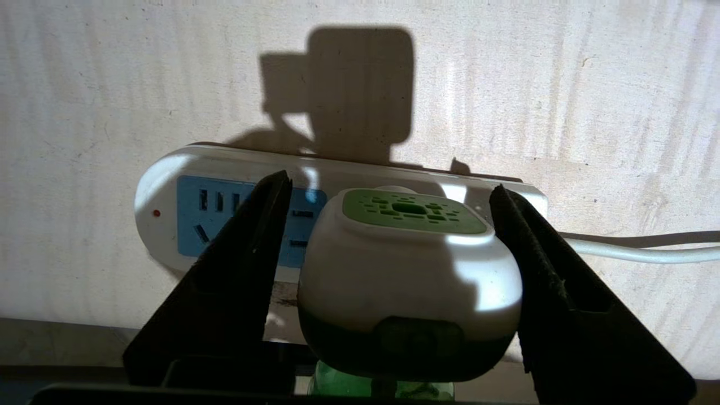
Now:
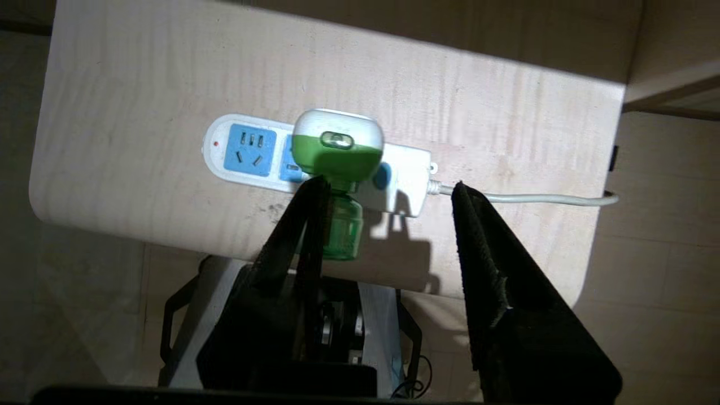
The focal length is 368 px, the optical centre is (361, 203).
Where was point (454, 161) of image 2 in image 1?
[570, 188]
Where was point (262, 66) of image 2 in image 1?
[223, 43]
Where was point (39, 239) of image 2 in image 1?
hidden
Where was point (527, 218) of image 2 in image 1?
[681, 270]
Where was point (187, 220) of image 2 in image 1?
[145, 307]
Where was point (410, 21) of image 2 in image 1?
out of view
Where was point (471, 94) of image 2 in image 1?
[609, 66]
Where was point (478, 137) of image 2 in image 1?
[614, 145]
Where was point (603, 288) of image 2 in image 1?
hidden
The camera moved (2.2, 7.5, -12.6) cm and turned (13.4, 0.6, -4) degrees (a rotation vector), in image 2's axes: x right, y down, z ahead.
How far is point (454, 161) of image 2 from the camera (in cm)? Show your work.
Match in image 1: (570, 188)
Lens distortion: small
Corrected for the turn = (570, 188) rotated by (-13.4, -0.6, 4) degrees = (567, 290)
Parallax in y = 290 − 161 = 129 px
Pixels from centre = 290 − 203 = 87 px
Depth = (focal length × move down − pixels from centre × move ahead) ÷ parallax = (368 × 7.5 − 87 × (-12.6)) ÷ 129 = (2760 − (-1096.2)) ÷ 129 = 3856.2 ÷ 129 = 29.9 cm
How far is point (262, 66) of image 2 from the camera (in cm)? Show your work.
Match in image 1: (223, 43)
Lens distortion: small
Corrected for the turn = (223, 43) rotated by (-13.4, -0.6, 4) degrees = (236, 129)
Parallax in y = 129 − 66 = 63 px
Pixels from centre = 129 − 203 = -74 px
Depth = (focal length × move down − pixels from centre × move ahead) ÷ parallax = (368 × 7.5 − (-74) × (-12.6)) ÷ 63 = (2760 − 932.4) ÷ 63 = 1827.6 ÷ 63 = 29.0 cm
